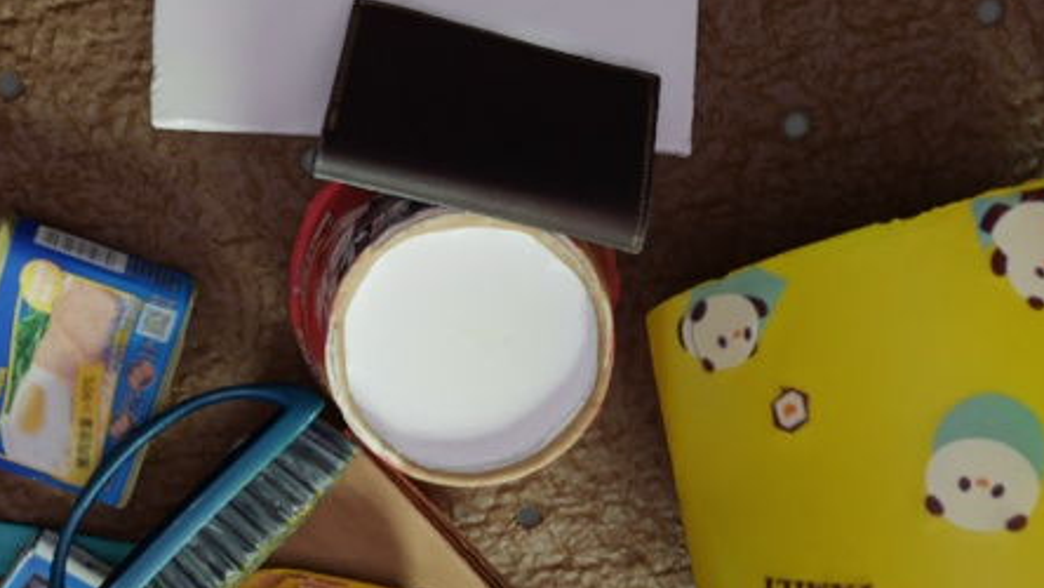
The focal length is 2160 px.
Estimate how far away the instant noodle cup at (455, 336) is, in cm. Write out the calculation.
Edges: (290, 326), (613, 326)
Physical size ≈ 12.7 cm
Size in pixels = 613 - 290 = 323 px
Distance = focal length × physical size / size in pixels = 2160 × 12.7 / 323 = 84.9 cm
